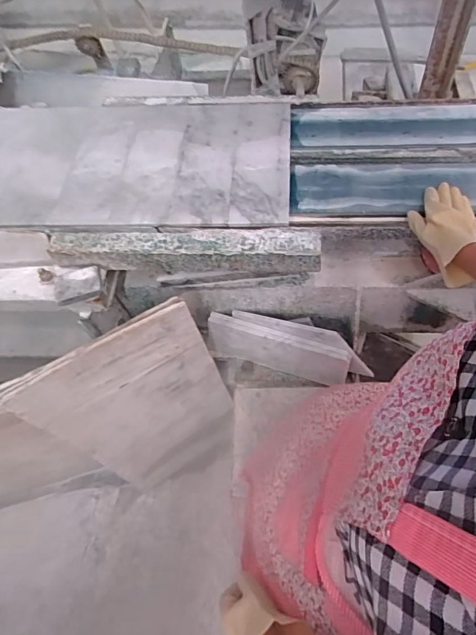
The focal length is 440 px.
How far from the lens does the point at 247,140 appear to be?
2.681 ft

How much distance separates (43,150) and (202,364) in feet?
1.695

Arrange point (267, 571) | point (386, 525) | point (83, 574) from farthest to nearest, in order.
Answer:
1. point (83, 574)
2. point (267, 571)
3. point (386, 525)

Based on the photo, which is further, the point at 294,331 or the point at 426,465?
the point at 294,331

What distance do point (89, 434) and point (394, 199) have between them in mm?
729

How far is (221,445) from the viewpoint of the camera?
1.297 m

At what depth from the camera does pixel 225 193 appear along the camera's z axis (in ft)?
2.464

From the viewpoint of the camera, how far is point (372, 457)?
289 millimetres

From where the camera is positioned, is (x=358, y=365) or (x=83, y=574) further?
(x=83, y=574)

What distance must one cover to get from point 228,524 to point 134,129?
3.318 ft

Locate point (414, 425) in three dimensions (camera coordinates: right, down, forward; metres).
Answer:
(0.115, 0.069, 0.281)

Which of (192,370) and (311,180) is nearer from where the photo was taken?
(311,180)

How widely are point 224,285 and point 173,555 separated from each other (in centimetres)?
76.3

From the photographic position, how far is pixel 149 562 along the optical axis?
119.7 centimetres

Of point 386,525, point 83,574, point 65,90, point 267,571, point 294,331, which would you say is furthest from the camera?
point 83,574

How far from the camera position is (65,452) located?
3.657ft

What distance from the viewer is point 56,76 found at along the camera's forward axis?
1.074 meters

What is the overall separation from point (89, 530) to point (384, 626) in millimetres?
1212

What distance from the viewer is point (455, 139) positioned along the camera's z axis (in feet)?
2.524

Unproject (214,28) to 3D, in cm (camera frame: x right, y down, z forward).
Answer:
(-13.6, -169.1, 245.0)

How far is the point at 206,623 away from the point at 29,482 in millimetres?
577

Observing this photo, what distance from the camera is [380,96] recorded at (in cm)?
113.6

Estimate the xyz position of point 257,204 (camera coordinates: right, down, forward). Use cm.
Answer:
(3.5, -19.5, 73.5)
